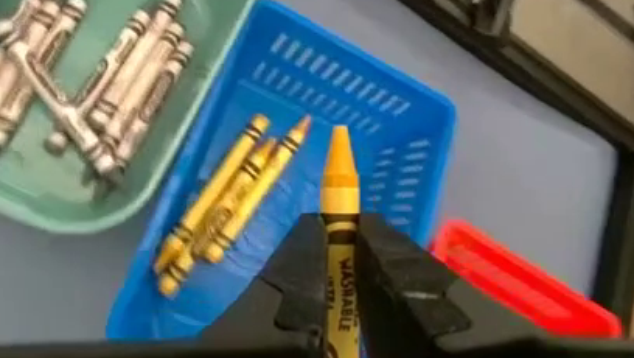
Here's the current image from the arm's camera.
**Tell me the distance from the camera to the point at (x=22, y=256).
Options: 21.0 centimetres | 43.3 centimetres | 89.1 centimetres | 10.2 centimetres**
21.0 centimetres

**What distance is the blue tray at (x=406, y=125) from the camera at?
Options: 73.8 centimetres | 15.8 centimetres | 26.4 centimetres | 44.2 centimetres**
26.4 centimetres

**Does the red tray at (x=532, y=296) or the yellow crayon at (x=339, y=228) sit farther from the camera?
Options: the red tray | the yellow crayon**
the red tray

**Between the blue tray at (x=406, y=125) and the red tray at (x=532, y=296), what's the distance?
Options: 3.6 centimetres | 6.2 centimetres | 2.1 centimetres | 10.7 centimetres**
10.7 centimetres

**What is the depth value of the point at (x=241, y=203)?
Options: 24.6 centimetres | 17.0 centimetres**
24.6 centimetres

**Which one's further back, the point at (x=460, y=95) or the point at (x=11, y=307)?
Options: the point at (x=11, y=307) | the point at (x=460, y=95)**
the point at (x=460, y=95)

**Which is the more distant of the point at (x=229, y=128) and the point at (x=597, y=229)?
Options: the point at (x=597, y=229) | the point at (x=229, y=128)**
the point at (x=597, y=229)

